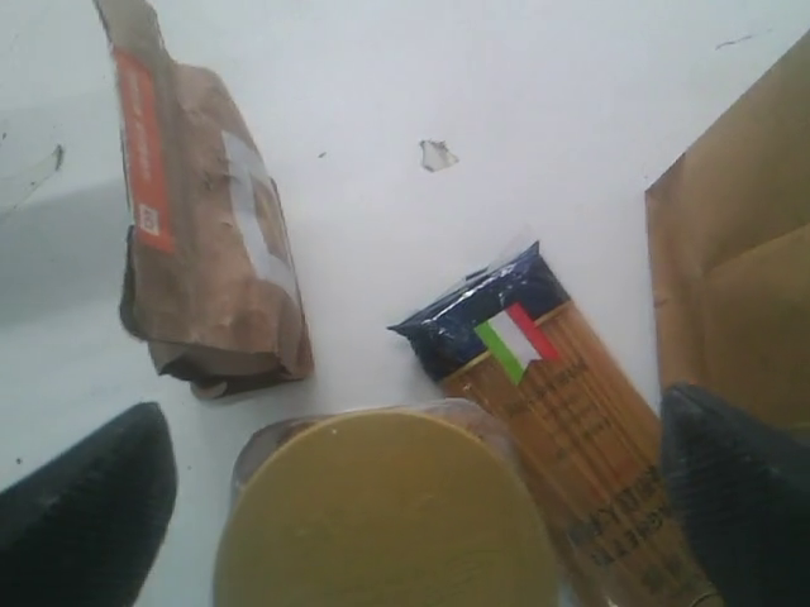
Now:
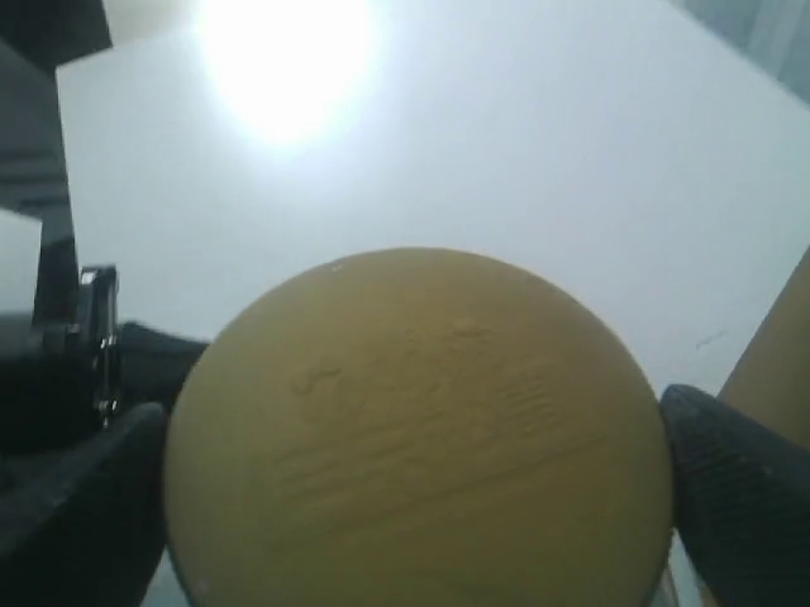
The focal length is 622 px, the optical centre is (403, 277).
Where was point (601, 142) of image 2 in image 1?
out of view
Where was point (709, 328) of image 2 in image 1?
[734, 26]
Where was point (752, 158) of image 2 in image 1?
out of view
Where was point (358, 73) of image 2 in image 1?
out of view
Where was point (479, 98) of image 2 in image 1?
out of view
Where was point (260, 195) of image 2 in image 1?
out of view
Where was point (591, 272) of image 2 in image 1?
out of view
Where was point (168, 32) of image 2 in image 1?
out of view
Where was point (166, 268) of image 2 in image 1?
out of view
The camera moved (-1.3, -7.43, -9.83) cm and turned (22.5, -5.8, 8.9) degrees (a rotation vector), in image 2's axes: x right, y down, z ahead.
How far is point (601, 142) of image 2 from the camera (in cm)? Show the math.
In image 1: out of view, so can't triangulate
Estimated depth ≈ 66.1 cm
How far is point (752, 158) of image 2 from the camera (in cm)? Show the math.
In image 1: out of view, so can't triangulate
Estimated depth ≈ 62.0 cm
